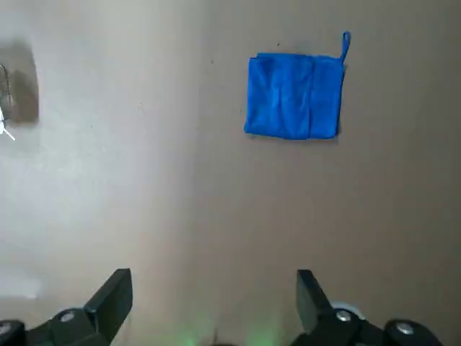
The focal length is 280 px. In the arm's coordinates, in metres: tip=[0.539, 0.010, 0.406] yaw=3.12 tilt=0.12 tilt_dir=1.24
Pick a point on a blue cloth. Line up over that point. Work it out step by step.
Blue cloth: pixel (293, 88)
Going straight down, the gripper lands at: (235, 155)
Offset right in the picture ≈ 0.106 m
Offset up in the picture ≈ 0.123 m
Picture right, in the arm's axes = (cos(yaw), sin(yaw)) = (cos(3.12), sin(3.12)) = (-1.000, 0.022)
Picture up, in the arm's axes = (-sin(yaw), cos(yaw)) = (-0.022, -1.000)
Move = offset right × picture right + offset up × picture up = 0.106 × (-1.000, 0.022) + 0.123 × (-0.022, -1.000) = (-0.109, -0.121) m
Target = tip + move = (0.539, 0.010) + (-0.109, -0.121) = (0.430, -0.111) m
Length of the move = √((-0.109)² + (-0.121)²) = 0.163 m
Lined up to begin with (within 0.02 m)? 0.163 ≥ 0.02, so no
